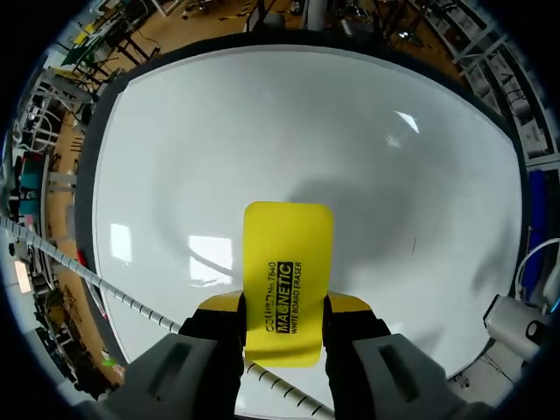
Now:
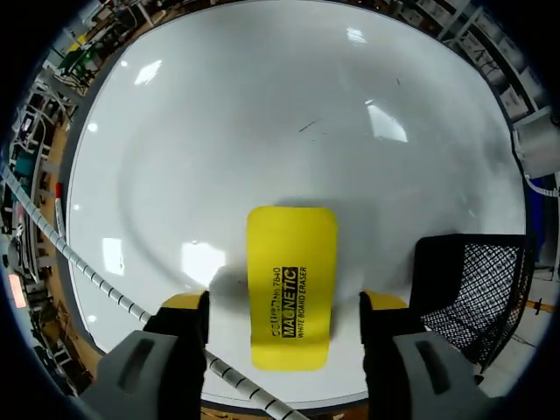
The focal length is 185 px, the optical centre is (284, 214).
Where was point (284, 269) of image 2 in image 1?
moved
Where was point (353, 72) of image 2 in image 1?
[371, 247]
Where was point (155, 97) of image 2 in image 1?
[169, 241]
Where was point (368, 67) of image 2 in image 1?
[391, 233]
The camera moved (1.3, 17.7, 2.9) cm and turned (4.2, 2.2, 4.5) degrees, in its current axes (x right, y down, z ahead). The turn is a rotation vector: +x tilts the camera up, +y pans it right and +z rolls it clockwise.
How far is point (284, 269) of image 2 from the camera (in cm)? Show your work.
Match in image 1: it moved, so can't triangulate
Depth by eye ≈ 9.6 cm
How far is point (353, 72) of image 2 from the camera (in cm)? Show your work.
Match in image 1: (371, 247)
Lens distortion: too large to triangulate
Depth by eye ≈ 13.2 cm
